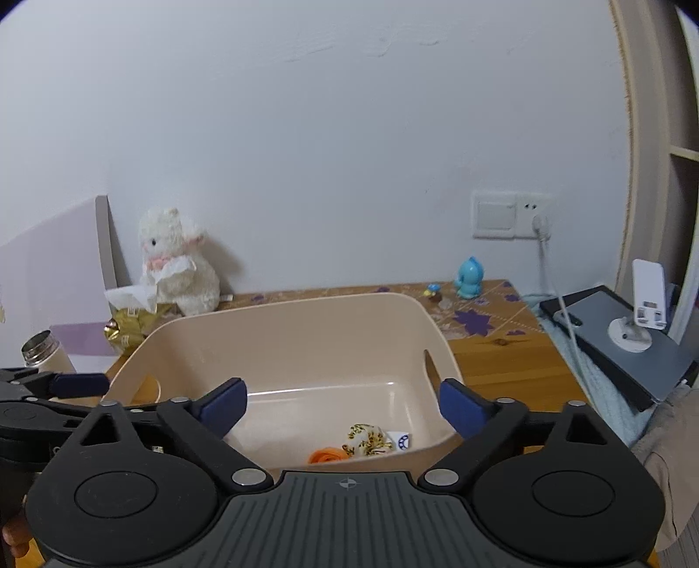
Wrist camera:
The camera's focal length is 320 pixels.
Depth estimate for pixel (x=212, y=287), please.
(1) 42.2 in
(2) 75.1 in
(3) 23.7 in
(3) 23.7 in
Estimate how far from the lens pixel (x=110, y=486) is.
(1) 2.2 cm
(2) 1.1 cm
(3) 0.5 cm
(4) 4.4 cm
(4) 4.4 cm
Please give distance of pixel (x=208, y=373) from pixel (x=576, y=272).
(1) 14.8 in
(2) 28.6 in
(2) 28.6 in
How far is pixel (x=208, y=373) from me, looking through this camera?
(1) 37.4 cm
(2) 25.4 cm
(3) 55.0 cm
(1) 37.4 cm
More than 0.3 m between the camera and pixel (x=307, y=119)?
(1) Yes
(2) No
(1) Yes
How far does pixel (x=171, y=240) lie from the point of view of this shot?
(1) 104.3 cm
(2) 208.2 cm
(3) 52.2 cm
(3) 52.2 cm
